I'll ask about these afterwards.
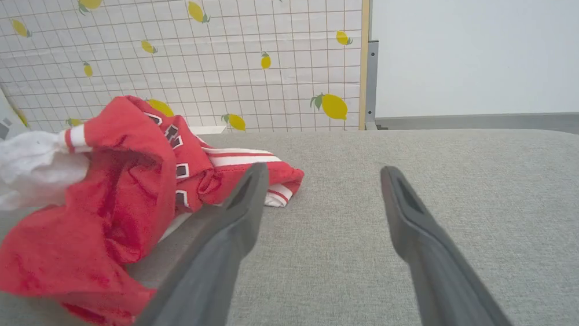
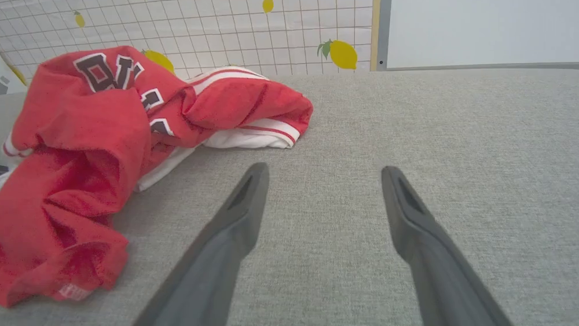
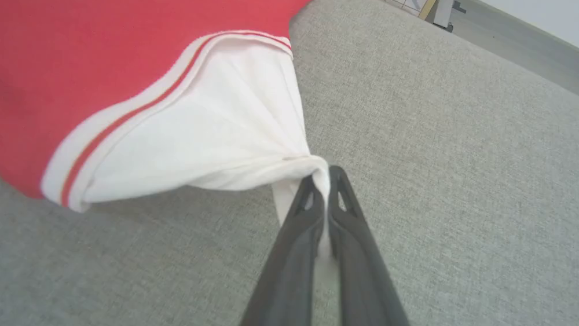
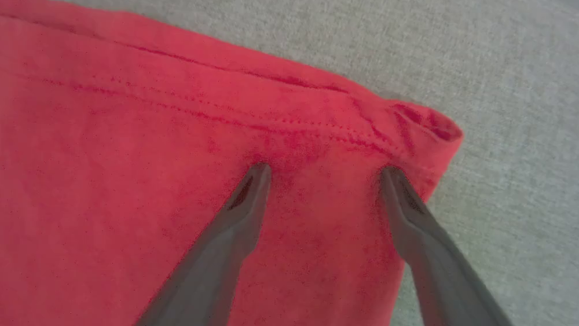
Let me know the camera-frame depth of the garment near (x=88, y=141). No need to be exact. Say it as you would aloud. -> Thirteen centimetres.
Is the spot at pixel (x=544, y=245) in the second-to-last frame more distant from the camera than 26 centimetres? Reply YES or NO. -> NO.
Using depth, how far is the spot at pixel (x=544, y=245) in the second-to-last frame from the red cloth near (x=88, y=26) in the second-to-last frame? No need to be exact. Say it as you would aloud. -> Thirty-three centimetres.
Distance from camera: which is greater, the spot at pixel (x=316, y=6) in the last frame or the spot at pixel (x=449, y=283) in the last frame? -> The spot at pixel (x=316, y=6) in the last frame.
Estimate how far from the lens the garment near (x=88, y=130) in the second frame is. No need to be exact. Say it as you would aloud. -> Seventeen centimetres.
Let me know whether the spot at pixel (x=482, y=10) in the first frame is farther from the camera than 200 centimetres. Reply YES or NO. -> NO.
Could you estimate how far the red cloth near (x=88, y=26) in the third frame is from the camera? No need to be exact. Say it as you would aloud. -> Twenty centimetres.
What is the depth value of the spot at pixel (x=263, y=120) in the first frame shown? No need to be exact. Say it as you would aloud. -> Ninety-seven centimetres.
